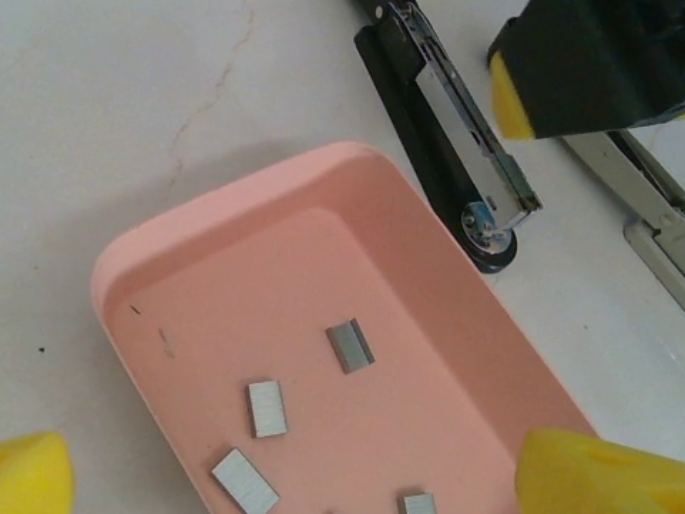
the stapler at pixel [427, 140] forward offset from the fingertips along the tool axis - 21.4 cm
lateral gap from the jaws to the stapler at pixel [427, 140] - right: 7.0 cm
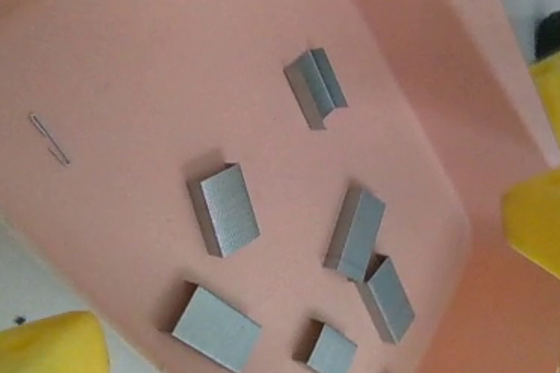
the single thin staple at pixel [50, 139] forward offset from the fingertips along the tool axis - 3.6 cm
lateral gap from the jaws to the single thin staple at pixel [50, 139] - left: 5.7 cm
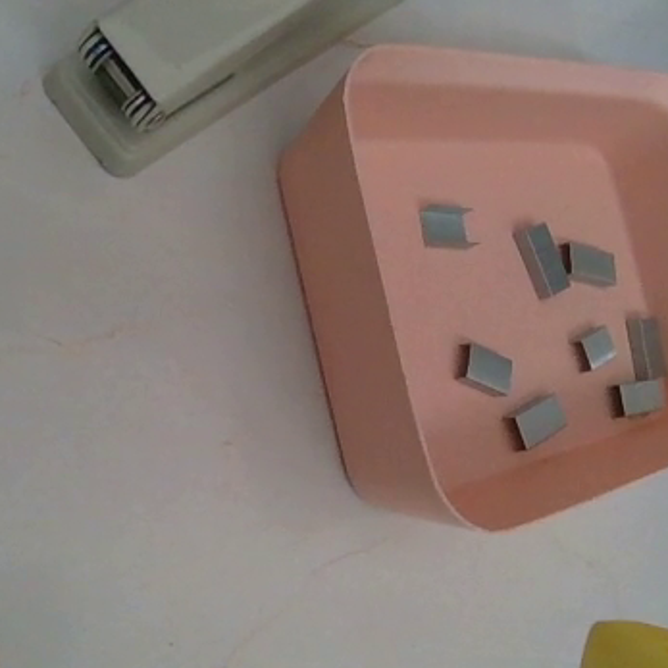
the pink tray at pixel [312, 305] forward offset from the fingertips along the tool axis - 13.5 cm
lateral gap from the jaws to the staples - right: 9.4 cm
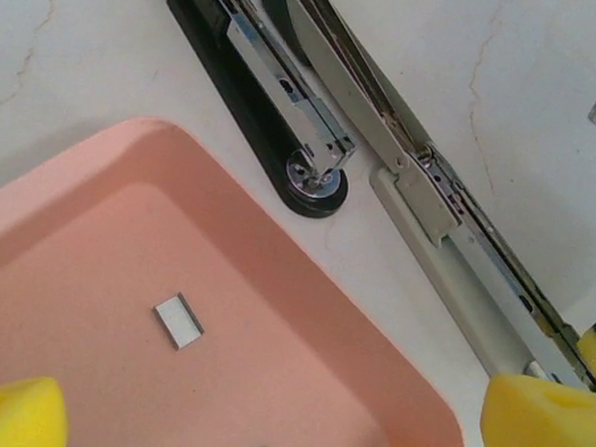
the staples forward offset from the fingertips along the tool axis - 10.5 cm
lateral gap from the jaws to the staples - left: 3.9 cm
